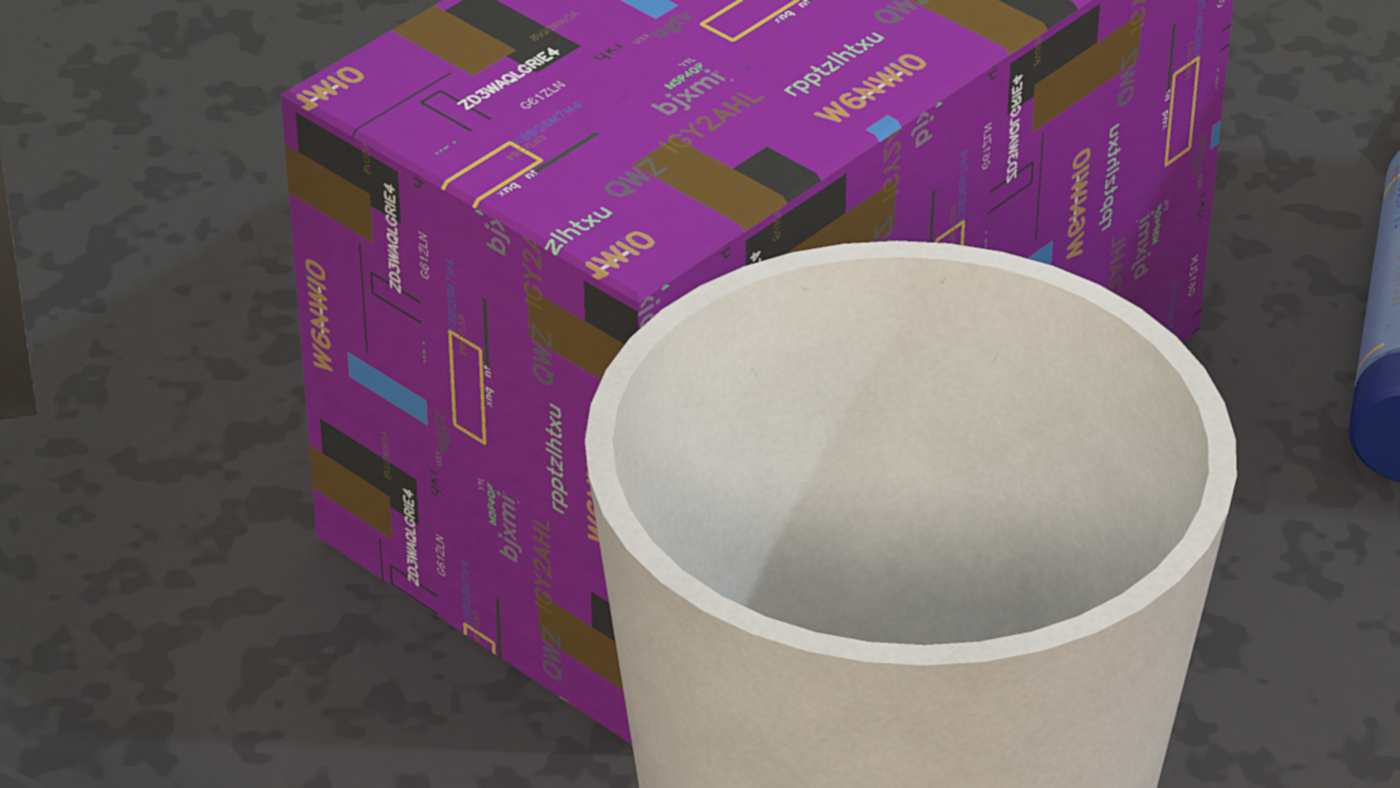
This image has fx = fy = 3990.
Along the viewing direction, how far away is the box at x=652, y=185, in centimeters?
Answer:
51.4
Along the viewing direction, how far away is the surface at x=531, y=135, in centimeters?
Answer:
52.2
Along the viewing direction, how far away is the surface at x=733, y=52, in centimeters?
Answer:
53.7
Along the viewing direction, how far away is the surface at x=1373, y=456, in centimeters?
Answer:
58.9
